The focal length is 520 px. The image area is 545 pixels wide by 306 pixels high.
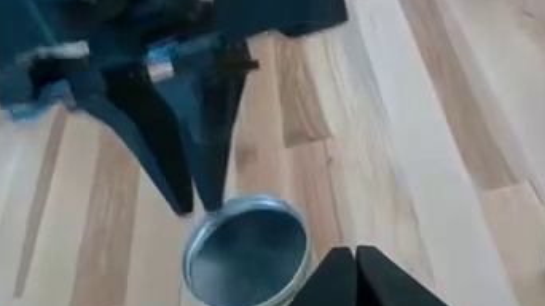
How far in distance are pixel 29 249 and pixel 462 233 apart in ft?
1.14

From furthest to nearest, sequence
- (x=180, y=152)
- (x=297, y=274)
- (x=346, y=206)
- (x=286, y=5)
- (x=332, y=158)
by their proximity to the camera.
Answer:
(x=332, y=158), (x=346, y=206), (x=180, y=152), (x=297, y=274), (x=286, y=5)

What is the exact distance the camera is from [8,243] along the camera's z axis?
1.477 ft

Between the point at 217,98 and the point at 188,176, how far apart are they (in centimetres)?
4.6

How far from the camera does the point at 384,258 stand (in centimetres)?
9.6

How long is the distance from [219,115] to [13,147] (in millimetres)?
363

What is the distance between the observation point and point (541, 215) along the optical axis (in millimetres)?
332

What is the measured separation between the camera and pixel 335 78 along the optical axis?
0.47 metres

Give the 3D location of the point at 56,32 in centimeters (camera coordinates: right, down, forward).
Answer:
(-8.4, -4.6, 20.7)

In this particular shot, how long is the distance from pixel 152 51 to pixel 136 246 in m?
0.21

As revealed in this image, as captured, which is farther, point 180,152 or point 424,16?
point 424,16

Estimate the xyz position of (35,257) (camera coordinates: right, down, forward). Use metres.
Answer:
(-0.196, 0.087, 0.431)

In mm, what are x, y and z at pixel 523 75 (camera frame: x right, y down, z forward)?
(205, -63, 415)

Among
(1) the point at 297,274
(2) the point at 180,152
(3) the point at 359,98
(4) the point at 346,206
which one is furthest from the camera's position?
(3) the point at 359,98

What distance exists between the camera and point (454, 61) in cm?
44.7

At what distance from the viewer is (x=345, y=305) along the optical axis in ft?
0.24

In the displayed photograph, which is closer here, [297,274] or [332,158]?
[297,274]

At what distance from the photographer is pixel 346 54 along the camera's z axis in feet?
1.61

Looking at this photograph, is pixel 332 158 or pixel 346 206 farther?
pixel 332 158

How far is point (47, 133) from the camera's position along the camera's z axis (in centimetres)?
53.8

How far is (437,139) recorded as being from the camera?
1.301 feet

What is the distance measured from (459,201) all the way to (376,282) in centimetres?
29.7

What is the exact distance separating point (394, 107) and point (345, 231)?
0.13m
